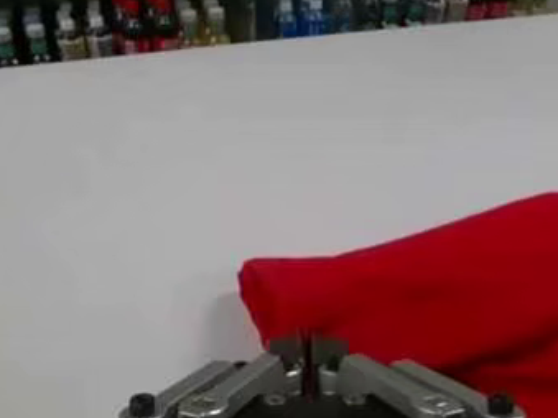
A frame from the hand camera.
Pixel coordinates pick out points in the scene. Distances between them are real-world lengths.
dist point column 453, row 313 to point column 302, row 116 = 246 mm.
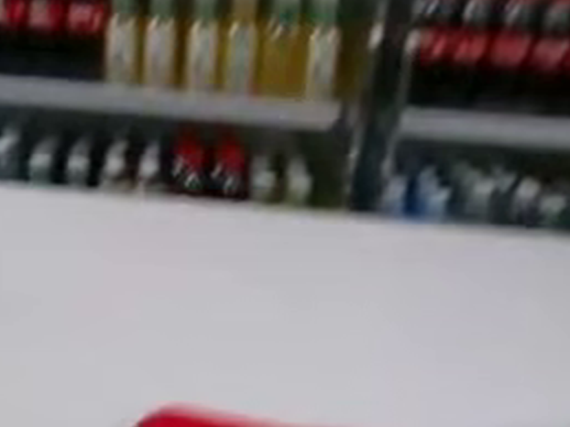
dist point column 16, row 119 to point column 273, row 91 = 565 mm.
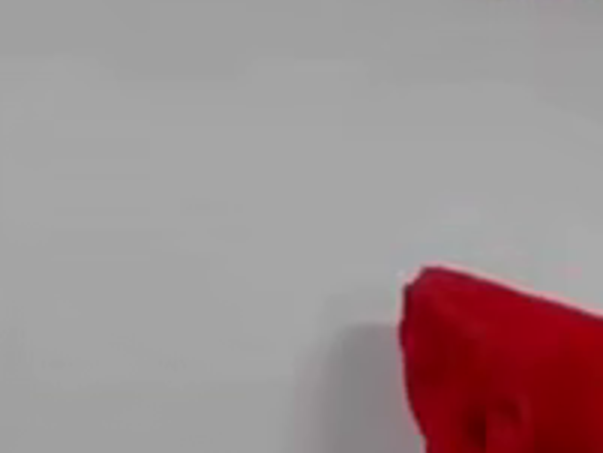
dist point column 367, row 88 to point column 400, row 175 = 65 mm.
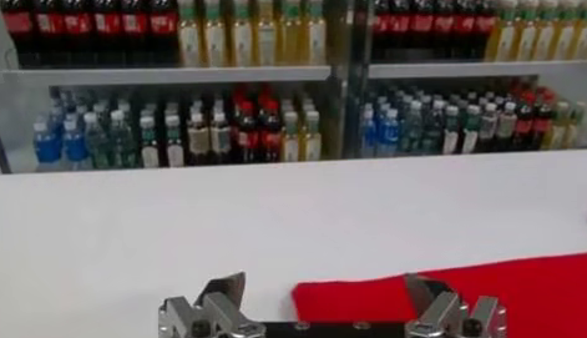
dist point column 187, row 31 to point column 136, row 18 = 133 mm.
